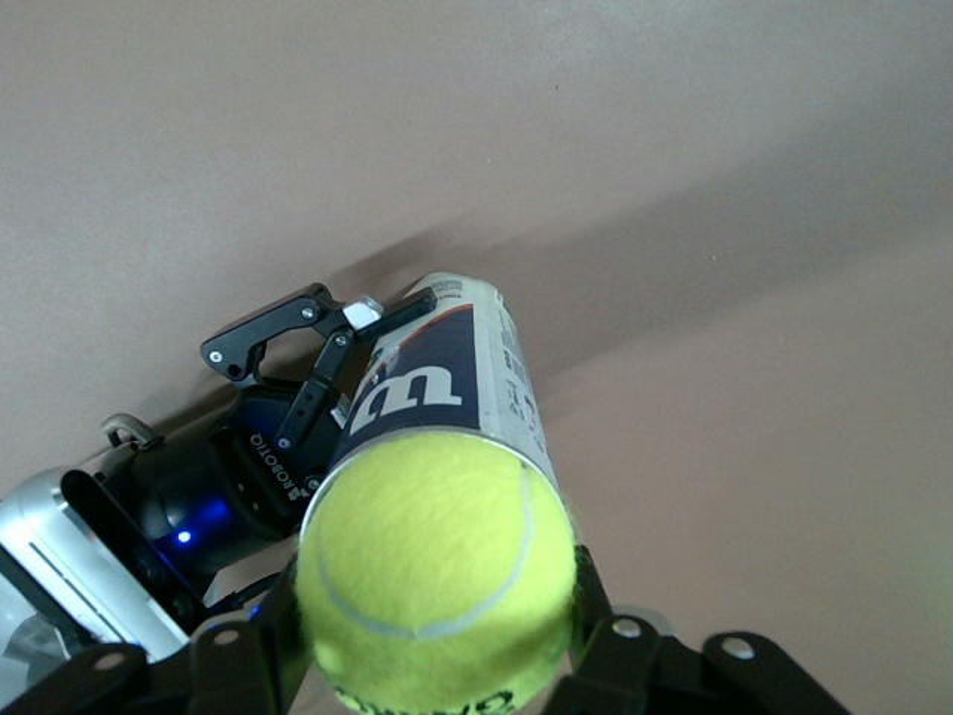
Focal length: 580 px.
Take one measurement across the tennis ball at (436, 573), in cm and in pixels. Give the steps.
True size ~ 6.1 cm
Edges: (297, 573), (574, 573)
Apparent size = 574 - 297 = 277 px
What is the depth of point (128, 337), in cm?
35.5
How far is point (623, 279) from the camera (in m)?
0.347
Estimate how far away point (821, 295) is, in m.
0.353
